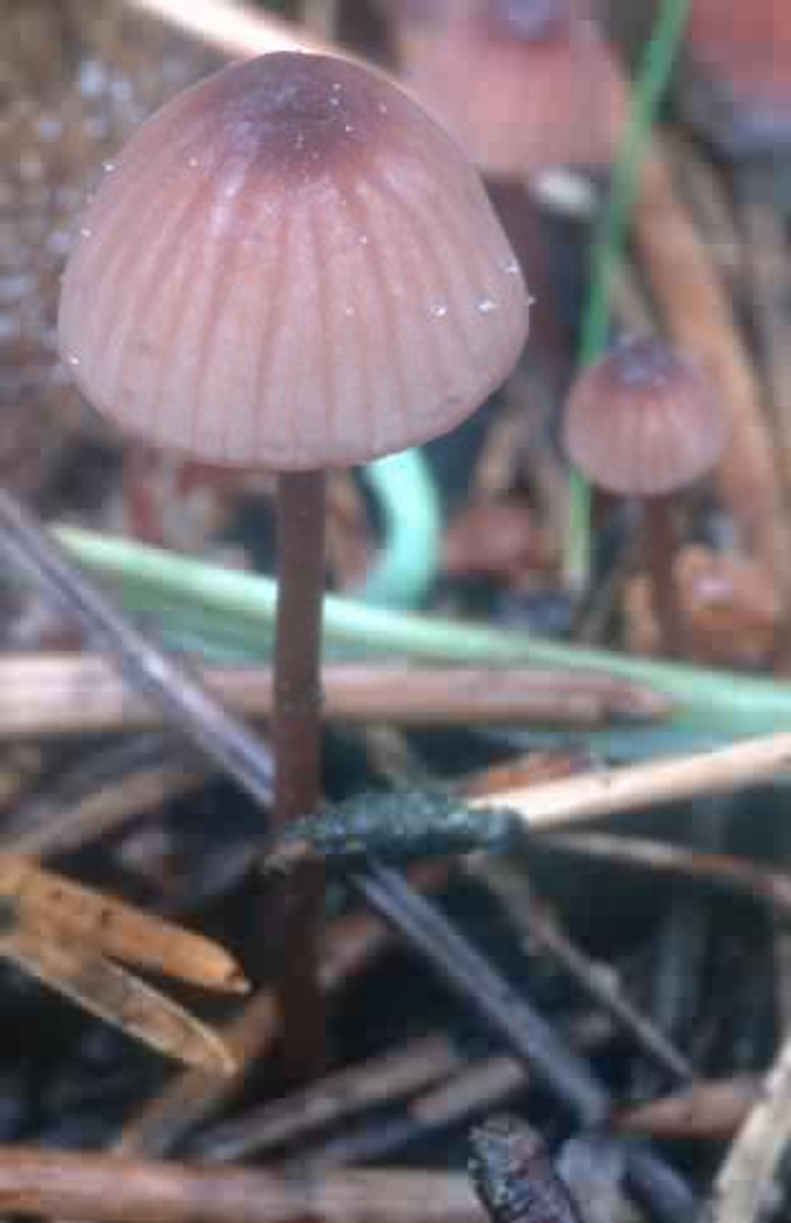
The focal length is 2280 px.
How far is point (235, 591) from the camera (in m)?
0.086
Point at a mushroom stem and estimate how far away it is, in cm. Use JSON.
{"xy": [296, 761], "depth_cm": 7.3}
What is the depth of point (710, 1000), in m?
0.083
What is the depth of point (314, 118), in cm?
6.2
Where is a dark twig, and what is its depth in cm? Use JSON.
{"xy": [331, 1099], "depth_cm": 7.7}
